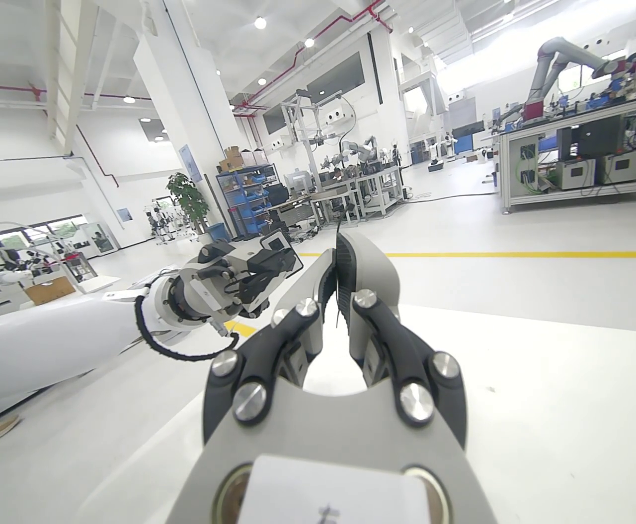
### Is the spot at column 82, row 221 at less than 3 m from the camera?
no

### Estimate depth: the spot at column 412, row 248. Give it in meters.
approx. 2.40 m

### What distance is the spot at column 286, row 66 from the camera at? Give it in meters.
approx. 6.00 m

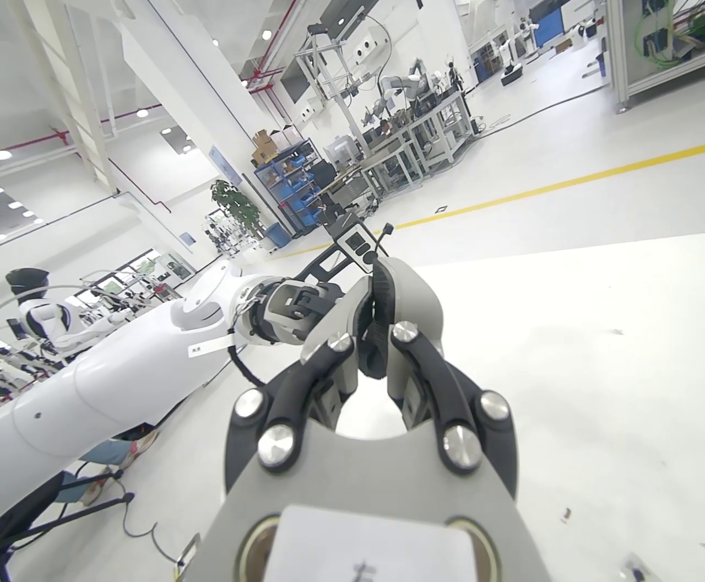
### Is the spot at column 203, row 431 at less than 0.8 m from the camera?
no

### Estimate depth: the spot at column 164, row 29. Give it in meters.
approx. 3.25 m

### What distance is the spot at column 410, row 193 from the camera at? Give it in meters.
approx. 3.56 m

